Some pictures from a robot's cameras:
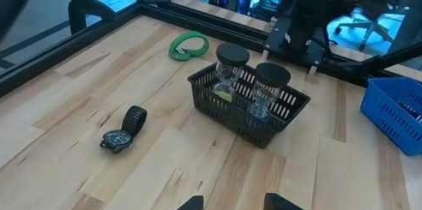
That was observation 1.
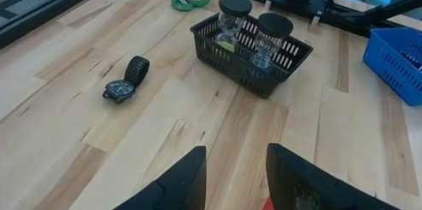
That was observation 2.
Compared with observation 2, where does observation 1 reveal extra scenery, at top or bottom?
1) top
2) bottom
1) top
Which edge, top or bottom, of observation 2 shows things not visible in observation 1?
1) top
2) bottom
2) bottom
